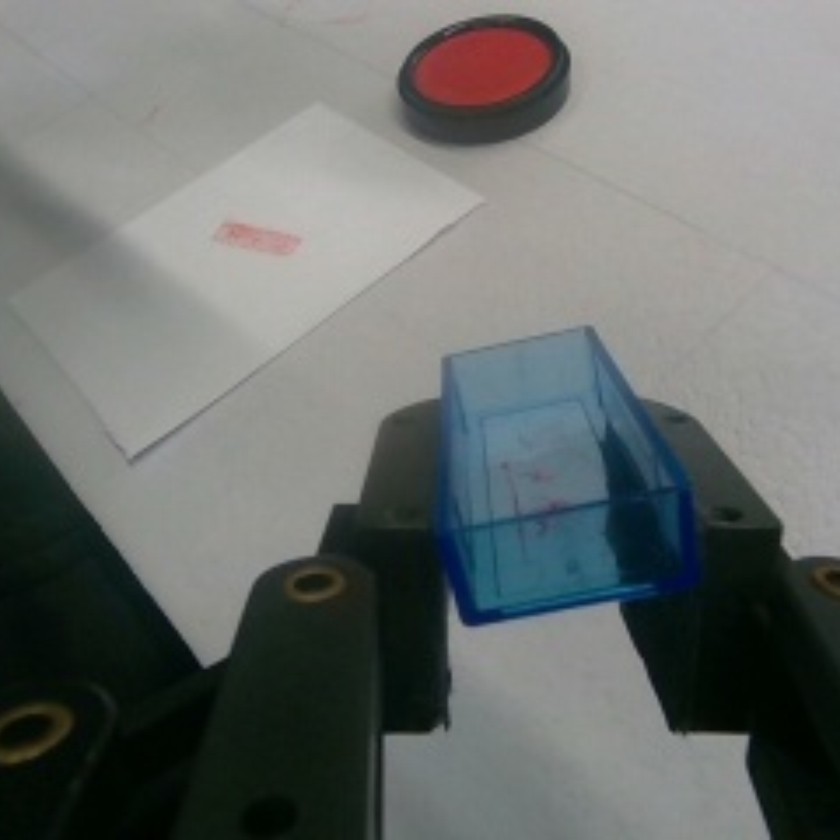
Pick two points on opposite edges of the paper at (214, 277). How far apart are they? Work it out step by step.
True size ≈ 14.3 cm
Edge pixels: (75, 376), (393, 152)
Size in pixels = √((393 - 75)² + (376 - 152)²) = 389 px
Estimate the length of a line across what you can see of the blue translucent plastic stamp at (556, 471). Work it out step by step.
True size ≈ 2.6 cm
Edge pixels: (438, 490), (670, 453)
Size in pixels = √((670 - 438)² + (490 - 453)²) = 235 px
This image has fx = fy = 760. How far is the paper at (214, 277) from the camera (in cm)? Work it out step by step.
Depth = focal length · true size / size in pixels = 760 · 14.3 / 389 = 27.9 cm
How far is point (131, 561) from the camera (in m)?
0.213
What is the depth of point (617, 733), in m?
0.169
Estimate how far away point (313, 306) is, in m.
0.258
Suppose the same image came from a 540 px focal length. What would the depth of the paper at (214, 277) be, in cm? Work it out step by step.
Depth = focal length · true size / size in pixels = 540 · 14.3 / 389 = 19.9 cm
